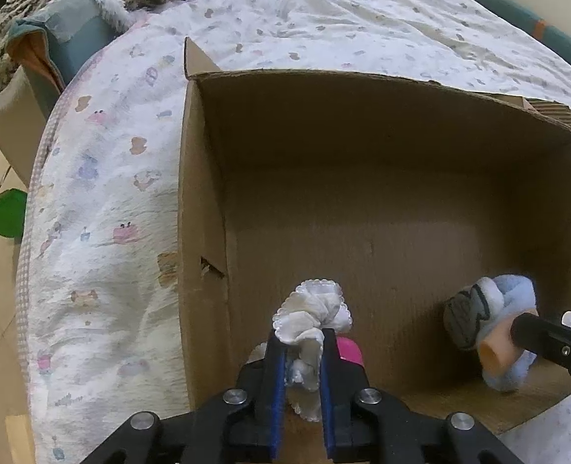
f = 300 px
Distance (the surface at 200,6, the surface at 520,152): 73.7cm
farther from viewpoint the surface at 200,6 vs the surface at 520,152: The surface at 200,6
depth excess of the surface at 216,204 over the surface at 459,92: 4.7cm
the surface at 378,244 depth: 22.0cm
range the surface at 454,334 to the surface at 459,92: 16.6cm
